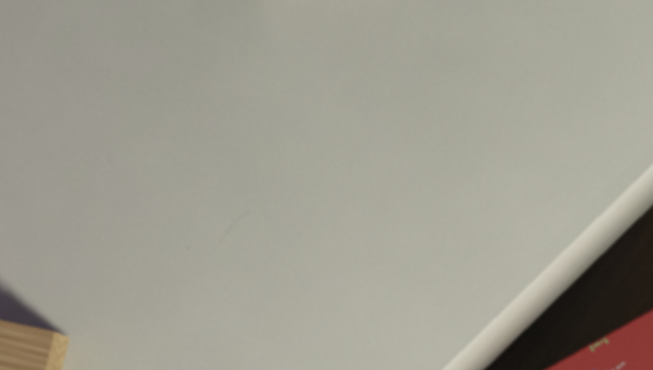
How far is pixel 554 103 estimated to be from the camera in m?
0.544

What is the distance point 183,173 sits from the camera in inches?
21.46

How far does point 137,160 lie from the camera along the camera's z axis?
0.546m

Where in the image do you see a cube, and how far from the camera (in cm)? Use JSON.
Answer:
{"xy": [7, 369], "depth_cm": 51.8}

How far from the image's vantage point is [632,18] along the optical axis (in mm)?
546

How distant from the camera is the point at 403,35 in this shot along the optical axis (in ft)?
1.797

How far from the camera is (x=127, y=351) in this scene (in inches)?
21.25

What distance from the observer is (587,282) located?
3.622 feet

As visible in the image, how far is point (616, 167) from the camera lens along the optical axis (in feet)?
1.774
